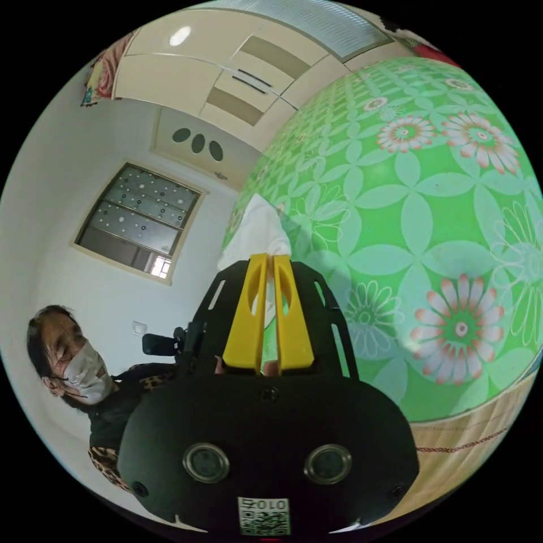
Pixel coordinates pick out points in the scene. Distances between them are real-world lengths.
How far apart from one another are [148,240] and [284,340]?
205.3 centimetres

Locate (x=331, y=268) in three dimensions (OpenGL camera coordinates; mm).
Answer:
(64, 9, -162)

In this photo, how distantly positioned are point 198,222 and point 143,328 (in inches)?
54.14

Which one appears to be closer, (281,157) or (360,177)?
(360,177)

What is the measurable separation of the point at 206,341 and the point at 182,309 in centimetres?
179.1

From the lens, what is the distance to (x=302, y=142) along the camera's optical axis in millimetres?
324

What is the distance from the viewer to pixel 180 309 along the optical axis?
1.550 m

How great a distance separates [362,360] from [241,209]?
59.6 centimetres

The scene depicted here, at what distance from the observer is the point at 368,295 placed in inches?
4.75

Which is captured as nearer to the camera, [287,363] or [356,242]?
[287,363]

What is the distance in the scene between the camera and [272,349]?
20.3 cm

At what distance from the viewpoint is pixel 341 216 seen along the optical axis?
0.167m

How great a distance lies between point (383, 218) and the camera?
122 mm

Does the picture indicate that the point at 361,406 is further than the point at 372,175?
No

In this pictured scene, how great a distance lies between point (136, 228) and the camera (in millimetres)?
1396

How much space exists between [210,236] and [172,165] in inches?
45.59

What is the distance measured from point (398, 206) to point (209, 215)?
82.76 inches

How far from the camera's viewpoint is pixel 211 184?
1868mm

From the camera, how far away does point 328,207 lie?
0.189 m

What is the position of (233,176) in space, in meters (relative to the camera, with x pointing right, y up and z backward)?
(-0.491, 1.308, -1.779)

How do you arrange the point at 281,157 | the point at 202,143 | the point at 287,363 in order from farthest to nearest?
the point at 202,143 > the point at 281,157 > the point at 287,363

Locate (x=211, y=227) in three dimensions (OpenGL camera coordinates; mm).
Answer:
(-748, 633, -1859)

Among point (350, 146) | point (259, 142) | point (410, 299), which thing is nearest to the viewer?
point (410, 299)
